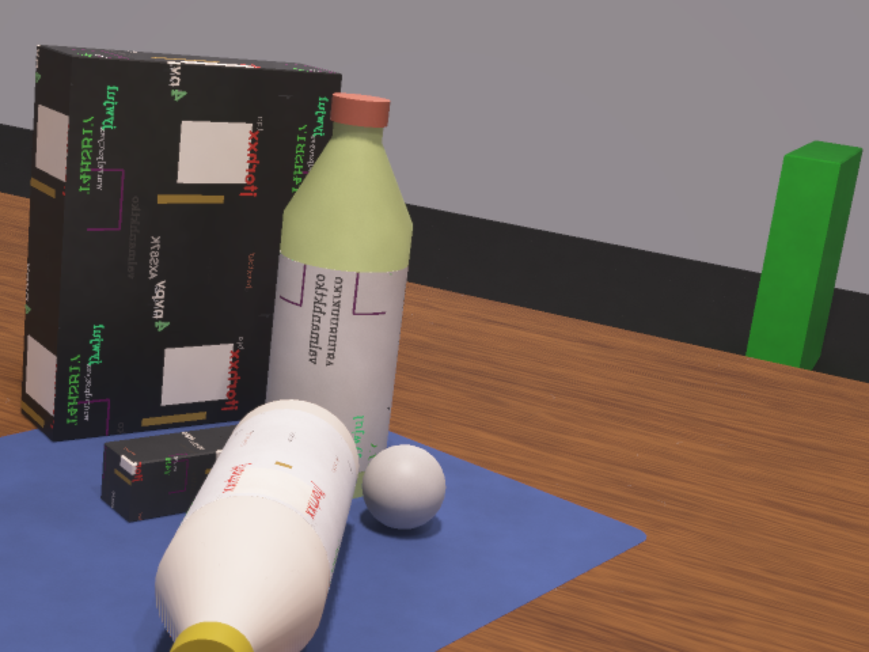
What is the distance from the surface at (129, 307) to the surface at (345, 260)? 0.14 m
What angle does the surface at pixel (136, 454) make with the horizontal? 0 deg
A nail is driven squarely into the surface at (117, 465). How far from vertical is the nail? 90 deg
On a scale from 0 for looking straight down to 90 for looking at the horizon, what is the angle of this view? 75 deg
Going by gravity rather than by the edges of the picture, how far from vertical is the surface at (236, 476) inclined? 69 deg
